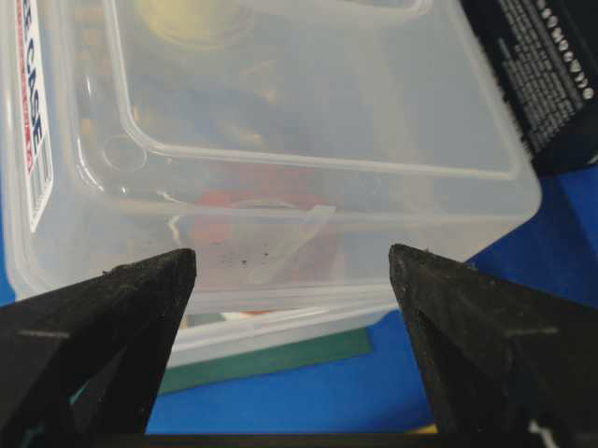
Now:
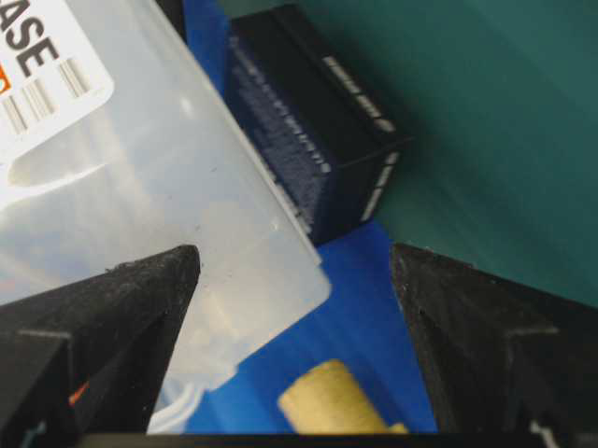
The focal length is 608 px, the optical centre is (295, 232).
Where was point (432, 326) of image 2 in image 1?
on the gripper
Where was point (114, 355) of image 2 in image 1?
on the gripper
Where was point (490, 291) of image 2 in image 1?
on the gripper
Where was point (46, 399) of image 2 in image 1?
on the gripper
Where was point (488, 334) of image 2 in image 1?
on the gripper
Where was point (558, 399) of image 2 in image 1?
on the gripper
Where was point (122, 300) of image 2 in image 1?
on the gripper
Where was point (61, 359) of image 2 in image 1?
on the gripper
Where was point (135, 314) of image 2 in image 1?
on the gripper
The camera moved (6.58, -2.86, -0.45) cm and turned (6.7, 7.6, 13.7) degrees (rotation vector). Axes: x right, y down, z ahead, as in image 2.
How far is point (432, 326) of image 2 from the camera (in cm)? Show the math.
In image 1: it moves with the camera, so can't triangulate
Depth ≈ 13.2 cm
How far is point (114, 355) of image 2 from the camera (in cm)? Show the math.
In image 1: it moves with the camera, so can't triangulate
Depth ≈ 10.4 cm
